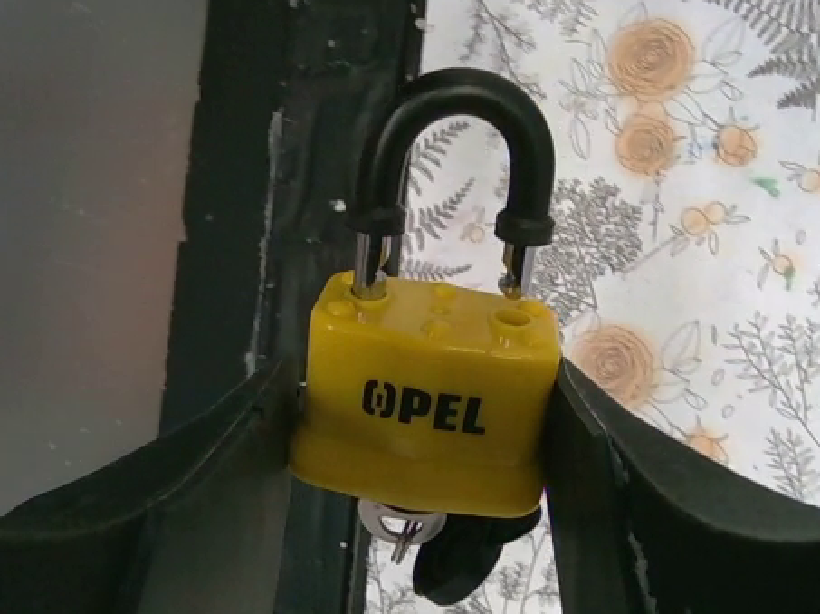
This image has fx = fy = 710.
the yellow OPEL padlock seen at 429,374, width
Measure in cm. Roughly is fine. Number only.

4

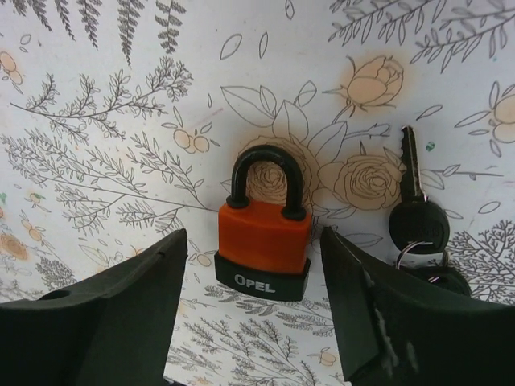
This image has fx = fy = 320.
the small brass padlock seen at 261,261, width
Measure in cm. Roughly is fine. Number only.

4

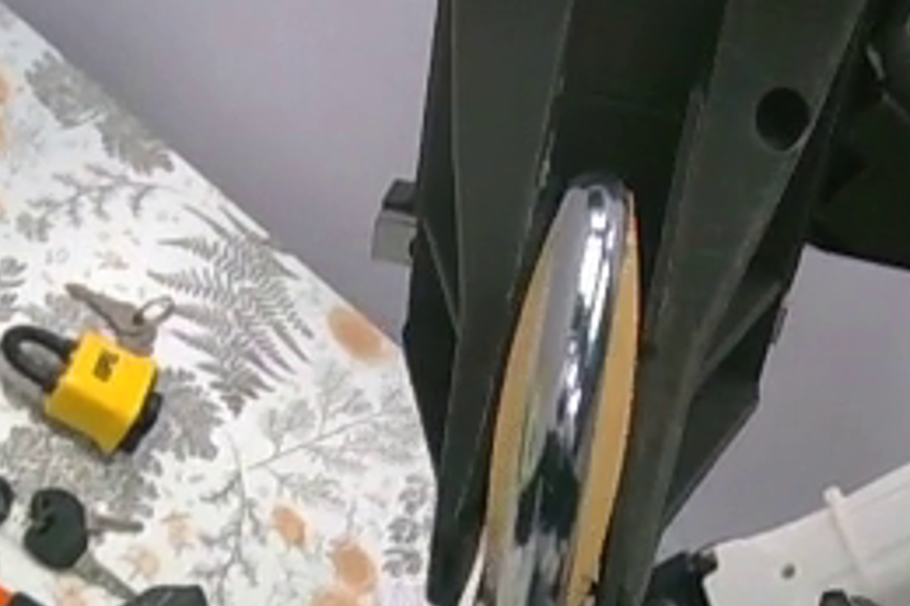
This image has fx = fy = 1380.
the yellow padlock seen at 103,390, width
Measure in cm. Roughly is fine. Number only.

4

